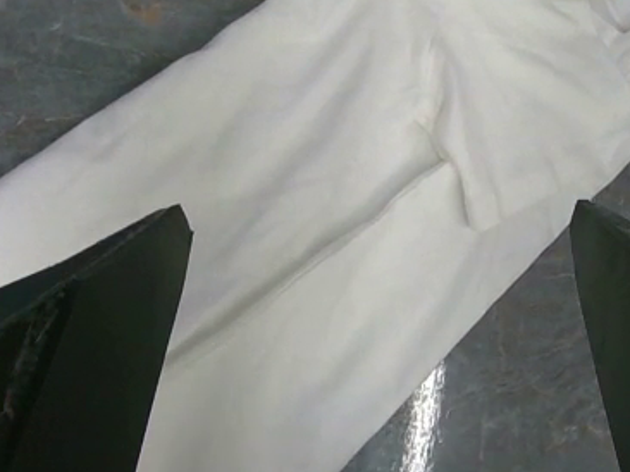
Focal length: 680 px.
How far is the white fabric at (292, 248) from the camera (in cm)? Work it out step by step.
True span ≈ 24.1 cm
Endpoints: (167, 69), (400, 402)
Span in the image = √((400 - 167)² + (402 - 69)²) = 406 px
Depth = focal length × true span / span in the image = 680 × 24.1 / 406 = 40.4 cm
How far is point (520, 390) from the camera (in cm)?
46.9
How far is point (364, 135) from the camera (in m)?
0.430
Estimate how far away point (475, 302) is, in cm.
45.0
